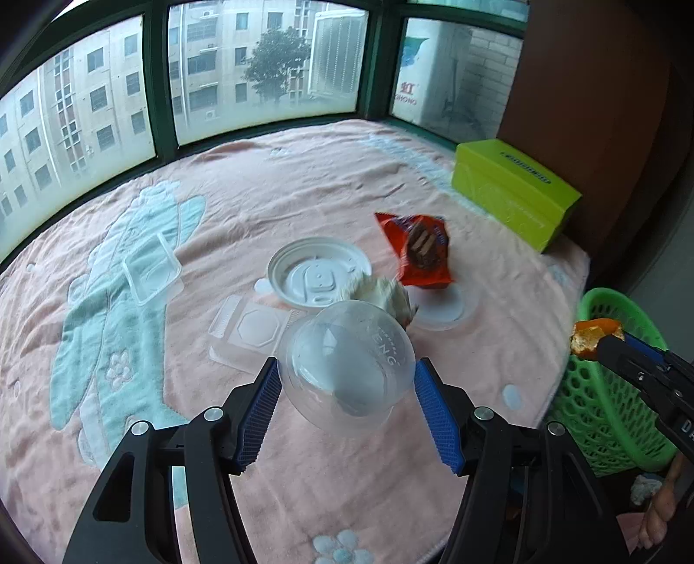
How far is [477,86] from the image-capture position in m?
0.818

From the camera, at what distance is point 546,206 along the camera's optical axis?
0.943ft

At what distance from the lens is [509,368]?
207 mm

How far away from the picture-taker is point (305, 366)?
0.112m

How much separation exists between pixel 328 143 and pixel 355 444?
0.566m

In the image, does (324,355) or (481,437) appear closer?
(481,437)

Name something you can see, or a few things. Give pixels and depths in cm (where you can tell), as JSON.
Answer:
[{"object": "pink blanket", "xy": [303, 182], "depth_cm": 38.8}, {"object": "clear tray", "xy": [152, 269]}, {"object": "white cup lid", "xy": [316, 271], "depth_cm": 26.0}, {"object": "green box", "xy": [512, 195], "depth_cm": 33.2}, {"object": "crumpled paper ball", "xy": [384, 293]}, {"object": "flat clear lid", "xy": [440, 310]}]

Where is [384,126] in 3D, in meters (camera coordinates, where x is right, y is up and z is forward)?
(0.114, 0.503, 0.677)

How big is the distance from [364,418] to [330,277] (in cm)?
16.1

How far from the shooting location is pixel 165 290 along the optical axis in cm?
23.2

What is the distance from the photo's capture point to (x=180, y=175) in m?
0.401

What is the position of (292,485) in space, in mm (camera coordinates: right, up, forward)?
(-36, -125, 141)

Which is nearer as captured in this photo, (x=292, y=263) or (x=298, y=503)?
(x=298, y=503)

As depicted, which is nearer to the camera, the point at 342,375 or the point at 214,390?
the point at 342,375

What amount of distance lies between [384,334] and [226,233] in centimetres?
25.4

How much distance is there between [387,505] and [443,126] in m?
1.232

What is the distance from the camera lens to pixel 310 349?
0.376ft

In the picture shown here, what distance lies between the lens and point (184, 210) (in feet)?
1.076
